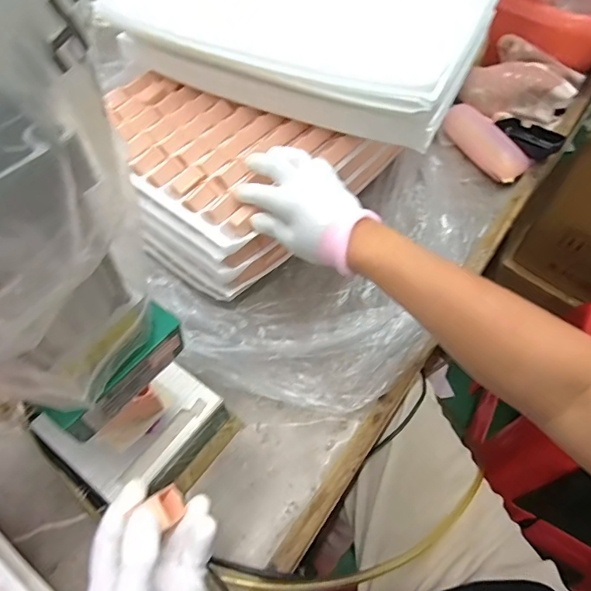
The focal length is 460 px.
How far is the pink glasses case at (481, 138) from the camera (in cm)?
68.3
